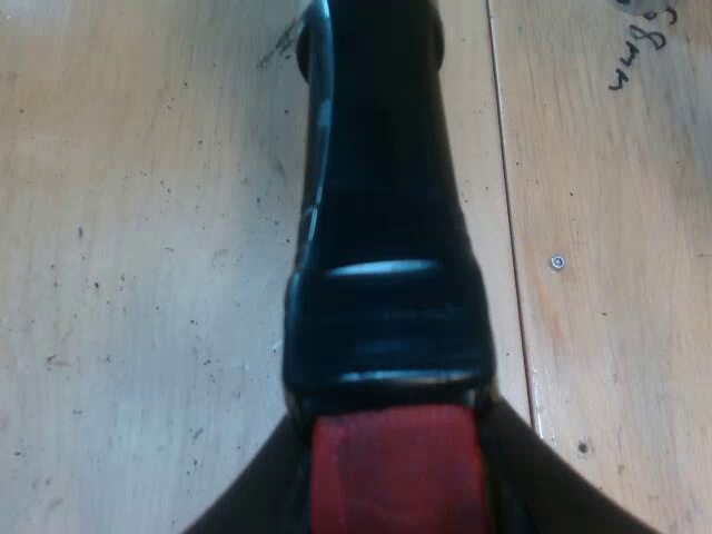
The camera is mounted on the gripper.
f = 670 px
Query: Need depth of the spot at (x=161, y=101) from the camera.
Result: 297 millimetres
Query: Need depth of the spot at (x=561, y=150) from the camera.
Result: 281 millimetres
Query: Need depth of the light wooden table at (x=134, y=223) from the camera.
Result: 280 millimetres
Query: Need depth of the small metal nut at (x=557, y=263) from the camera.
Result: 266 millimetres
Query: Need depth of the spot at (x=272, y=452) from the camera.
Result: 93 millimetres
Query: Need depth of the spot at (x=5, y=127) from the camera.
Result: 296 millimetres
